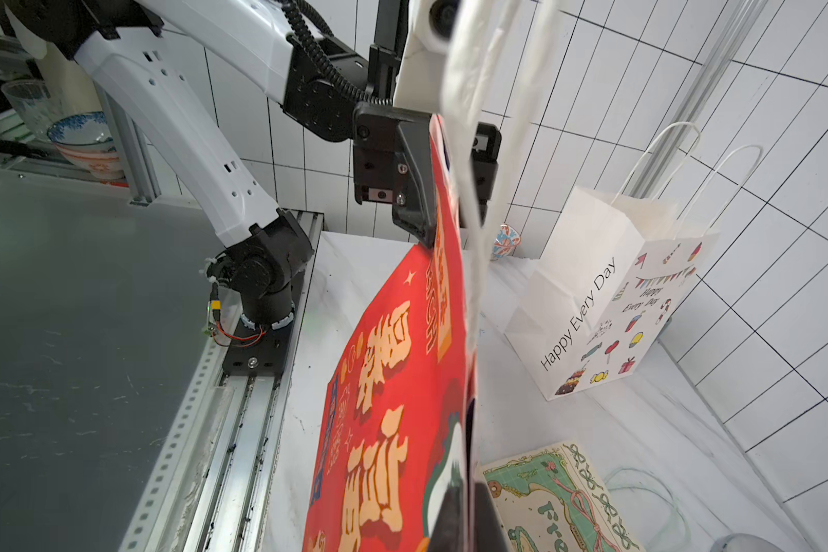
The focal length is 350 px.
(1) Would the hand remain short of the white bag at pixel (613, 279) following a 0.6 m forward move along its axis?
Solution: no
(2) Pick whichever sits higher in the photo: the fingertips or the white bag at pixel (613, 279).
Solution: the white bag at pixel (613, 279)
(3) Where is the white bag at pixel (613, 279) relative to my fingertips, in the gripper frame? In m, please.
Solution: right by 0.180; down by 0.071; forward by 0.332
